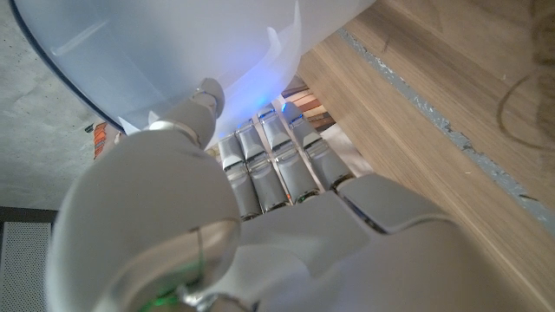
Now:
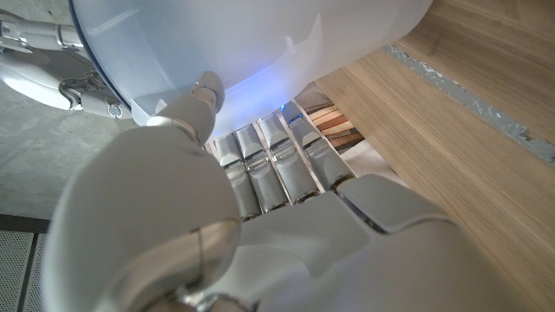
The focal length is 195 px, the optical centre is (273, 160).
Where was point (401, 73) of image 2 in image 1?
[362, 65]
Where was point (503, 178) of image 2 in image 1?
[435, 162]
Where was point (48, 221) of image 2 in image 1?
[15, 209]
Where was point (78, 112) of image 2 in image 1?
[35, 90]
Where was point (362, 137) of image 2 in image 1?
[334, 121]
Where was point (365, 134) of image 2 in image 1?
[336, 119]
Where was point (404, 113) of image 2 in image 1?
[366, 101]
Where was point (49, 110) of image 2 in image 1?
[1, 89]
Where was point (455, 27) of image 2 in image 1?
[400, 30]
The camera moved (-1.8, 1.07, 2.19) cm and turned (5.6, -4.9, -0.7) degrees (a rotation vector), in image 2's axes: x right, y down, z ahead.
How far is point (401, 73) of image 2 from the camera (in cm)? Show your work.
Same point in image 1: (362, 65)
Lens distortion: small, but non-square pixels can throw off triangulation
Depth by eye ≈ 27.3 cm
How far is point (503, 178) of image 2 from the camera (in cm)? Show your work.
Same point in image 1: (435, 162)
Lens distortion: small
Corrected for the turn = (435, 162) rotated by (-5.6, 4.9, 0.7) degrees = (467, 184)
Disparity in x = 467 - 503 = -36 px
Pixels from centre = 467 - 273 = 194 px
Depth = (focal length · move right - pixels from centre · move ahead) / disparity = (195 · (-1.8) - 194 · 2.19) / (-36) = (-351 - 424.86) / (-36) = -775.86 / (-36) = 21.6 cm
